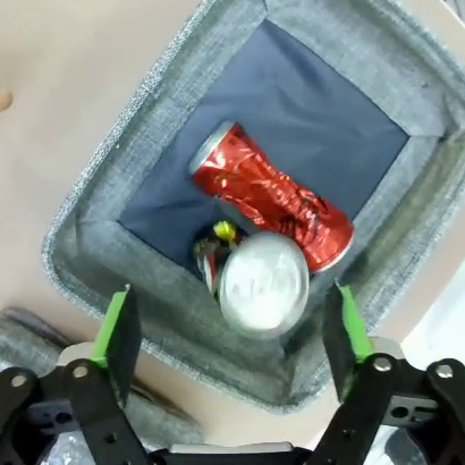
- What's nearer the camera in this picture, the dark can at column 254, row 279 or the red can at column 271, row 197?
a) the red can
b) the dark can
- b
- open gripper how much for the dark can at column 254, row 279?
a) 9.3cm
b) 5.3cm
- b
